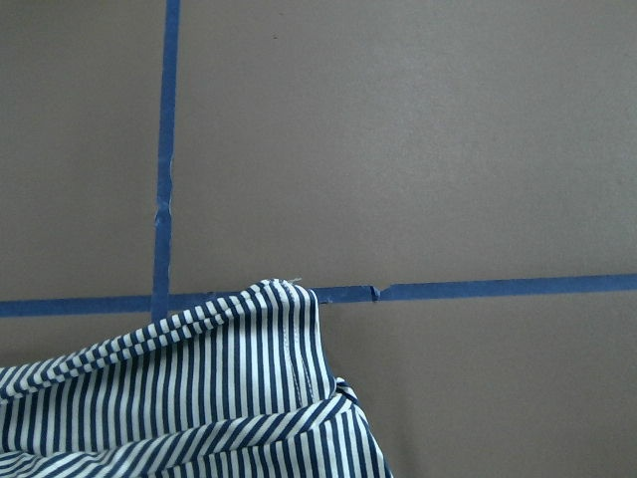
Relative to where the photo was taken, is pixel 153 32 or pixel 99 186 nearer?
pixel 99 186

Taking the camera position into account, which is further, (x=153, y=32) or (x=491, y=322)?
(x=153, y=32)

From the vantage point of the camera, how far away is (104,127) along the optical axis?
0.306 m

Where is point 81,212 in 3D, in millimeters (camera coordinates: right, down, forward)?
(-150, -16, 289)

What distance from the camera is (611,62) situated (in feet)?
1.068

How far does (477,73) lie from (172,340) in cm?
26.5

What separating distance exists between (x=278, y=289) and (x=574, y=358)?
177 mm

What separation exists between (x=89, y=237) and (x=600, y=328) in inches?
12.36

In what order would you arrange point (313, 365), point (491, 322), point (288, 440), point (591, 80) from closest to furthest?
point (288, 440)
point (313, 365)
point (491, 322)
point (591, 80)

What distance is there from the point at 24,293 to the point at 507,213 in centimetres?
30.0

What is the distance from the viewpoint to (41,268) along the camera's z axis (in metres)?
0.278

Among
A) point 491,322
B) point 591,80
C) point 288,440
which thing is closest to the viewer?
point 288,440

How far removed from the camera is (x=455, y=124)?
310 millimetres

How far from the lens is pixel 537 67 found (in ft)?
1.063

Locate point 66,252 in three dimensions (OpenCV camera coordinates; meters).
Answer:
(-0.155, 0.009, 0.281)

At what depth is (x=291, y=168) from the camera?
11.79 inches

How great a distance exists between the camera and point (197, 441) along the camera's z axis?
0.751 feet

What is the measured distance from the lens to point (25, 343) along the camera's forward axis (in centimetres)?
26.6

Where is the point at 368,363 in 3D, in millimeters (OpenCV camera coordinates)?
(28, 73, 266)

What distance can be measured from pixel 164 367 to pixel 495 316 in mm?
191

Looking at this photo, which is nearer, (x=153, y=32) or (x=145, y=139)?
(x=145, y=139)

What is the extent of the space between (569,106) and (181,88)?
0.267 meters

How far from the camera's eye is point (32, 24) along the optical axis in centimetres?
33.0
